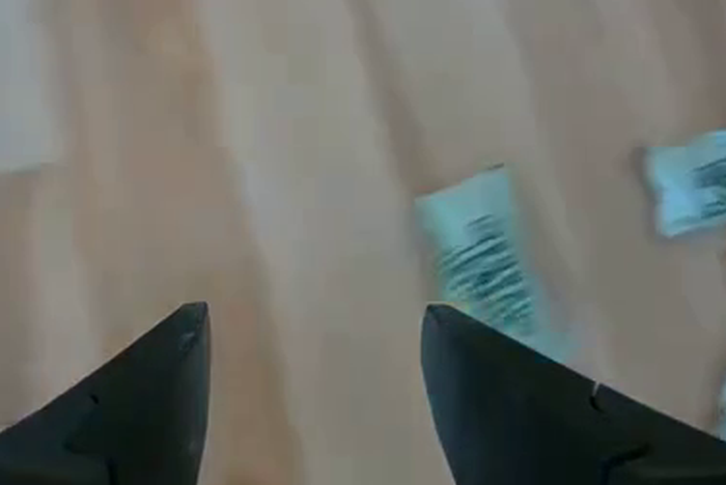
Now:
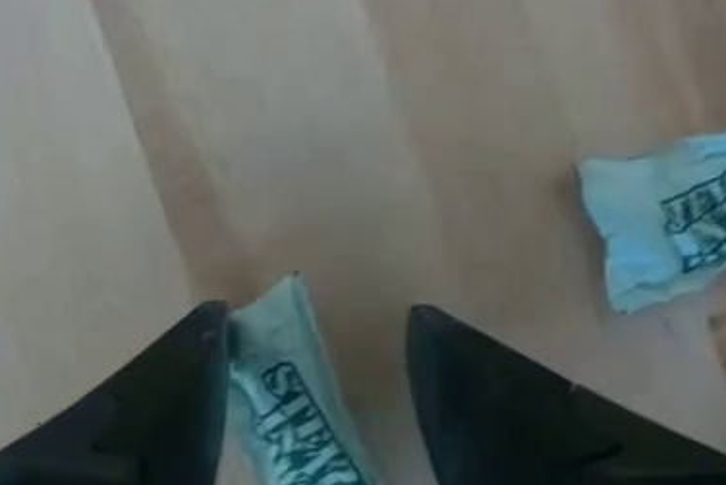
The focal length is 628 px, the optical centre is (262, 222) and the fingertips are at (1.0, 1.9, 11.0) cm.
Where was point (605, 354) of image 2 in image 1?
[656, 267]
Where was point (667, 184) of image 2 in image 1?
[696, 160]
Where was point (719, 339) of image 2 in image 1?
out of view
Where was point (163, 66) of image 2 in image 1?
[400, 64]
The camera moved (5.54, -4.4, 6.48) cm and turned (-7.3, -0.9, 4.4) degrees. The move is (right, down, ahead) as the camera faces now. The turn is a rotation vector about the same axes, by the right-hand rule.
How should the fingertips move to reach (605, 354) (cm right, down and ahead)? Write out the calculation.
Same point in image 1: (656, 267)
Lens distortion: small
Without the rotation = (656, 267) rotated by (7.3, 0.9, -4.4) degrees = (670, 156)
Shift in y = 156 − 354 = -198 px
Pixels from centre = 156 − 222 = -66 px
Depth = (focal length × move down − pixels from centre × move ahead) / shift = (628 × (-4.4) − (-66) × 6.48) / (-198) = (-2763.2 − (-427.68)) / (-198) = -2335.52 / (-198) = 11.8 cm
Right of the camera = (x − centre x) × depth / focal length = (605 − 262) × 11.8 / 628 = 6.4 cm
Down from the camera = (y − centre y) × depth / focal length = (354 − 222) × 11.8 / 628 = 2.5 cm
From the fingertips = (right, down, depth) − fingertips = (6.4, 2.5, 11.8) − (1.0, 1.9, 11.0) = (5.4, 0.6, 0.8) cm
Would the fingertips close on that exact spot? no
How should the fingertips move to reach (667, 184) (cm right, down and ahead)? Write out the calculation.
Same point in image 1: (696, 160)
Lens distortion: small
Without the rotation = (696, 160) rotated by (7.3, 0.9, -4.4) degrees = (712, 42)
Shift in y = 42 − 184 = -142 px
Pixels from centre = 42 − 222 = -180 px
Depth = (focal length × move down − pixels from centre × move ahead) / shift = (628 × (-4.4) − (-180) × 6.48) / (-142) = (-2763.2 − (-1166.4)) / (-142) = -1596.8 / (-142) = 11.2 cm
Right of the camera = (x − centre x) × depth / focal length = (667 − 262) × 11.2 / 628 = 7.2 cm
Down from the camera = (y − centre y) × depth / focal length = (184 − 222) × 11.2 / 628 = -0.7 cm
From the fingertips = (right, down, depth) − fingertips = (7.2, -0.7, 11.2) − (1.0, 1.9, 11.0) = (6.2, -2.6, 0.2) cm
Would the fingertips close on that exact spot? no
